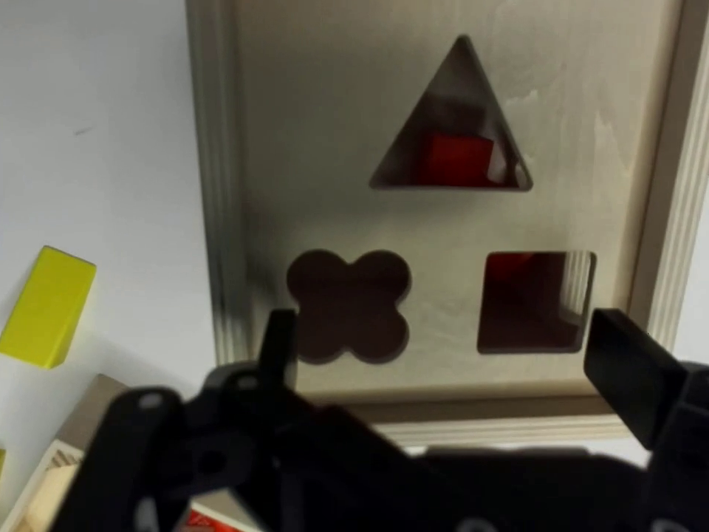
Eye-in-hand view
the lid at 444,222-the spot at pixel 661,507 closer to camera	the spot at pixel 661,507
farther from lens, the spot at pixel 71,312 or the spot at pixel 87,495	the spot at pixel 71,312
the spot at pixel 111,355 distance from lens	30.1 centimetres
